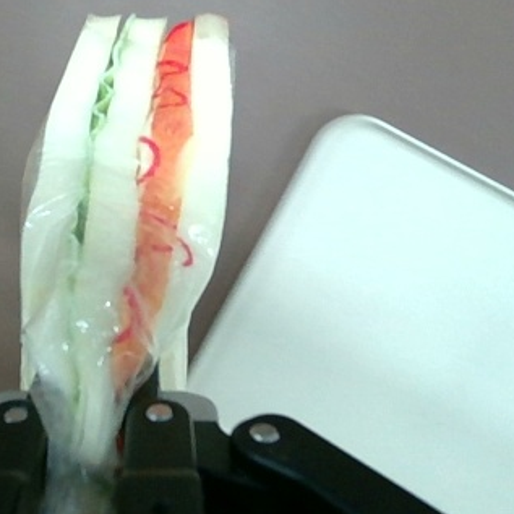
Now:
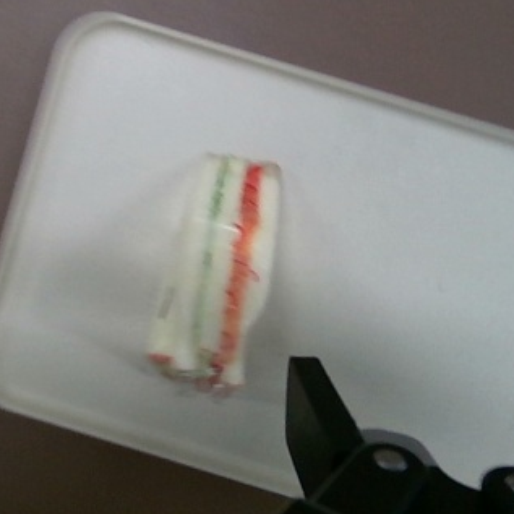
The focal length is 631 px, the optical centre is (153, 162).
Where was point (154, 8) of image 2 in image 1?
[403, 116]
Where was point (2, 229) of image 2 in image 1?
[226, 282]
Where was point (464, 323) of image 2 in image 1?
out of view
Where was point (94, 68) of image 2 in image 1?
[340, 159]
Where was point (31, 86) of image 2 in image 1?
[280, 163]
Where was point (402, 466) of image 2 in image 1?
on the gripper
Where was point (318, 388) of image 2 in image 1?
on the gripper
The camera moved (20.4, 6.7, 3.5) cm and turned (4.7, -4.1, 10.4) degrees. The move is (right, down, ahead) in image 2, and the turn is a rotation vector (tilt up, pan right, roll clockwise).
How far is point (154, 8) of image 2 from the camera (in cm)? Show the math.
Same point in image 1: (403, 116)
Lens distortion: small
Without the rotation = (403, 116) rotated by (-4.7, 4.1, -10.4) degrees = (447, 117)
Parallax in x = 447 − 154 = 293 px
Pixels from centre = 447 − 153 = 294 px
Depth = (focal length × move right − pixels from centre × move ahead) / parallax = (631 × 20.4 − 294 × 3.5) / 293 = (12872.4 − 1029) / 293 = 11843.4 / 293 = 40.4 cm
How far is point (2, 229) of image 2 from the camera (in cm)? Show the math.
Same point in image 1: (226, 282)
Lens distortion: small
Without the rotation = (226, 282) rotated by (-4.7, 4.1, -10.4) degrees = (300, 318)
Parallax in x = 300 − 2 = 298 px
Pixels from centre = 300 − 153 = 147 px
Depth = (focal length × move right − pixels from centre × move ahead) / parallax = (631 × 20.4 − 147 × 3.5) / 298 = (12872.4 − 514.5) / 298 = 12357.9 / 298 = 41.5 cm
